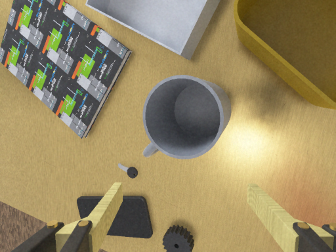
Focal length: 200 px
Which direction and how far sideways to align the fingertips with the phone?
My estimate is 3.4 in to the left.
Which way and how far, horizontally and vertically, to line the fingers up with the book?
Shift it 7.5 in to the left and 5.3 in up.
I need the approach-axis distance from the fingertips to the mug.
Around 5.2 in forward.
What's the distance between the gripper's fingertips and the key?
Close to 7.5 in.
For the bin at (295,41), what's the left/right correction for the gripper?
4.9 in to the right.
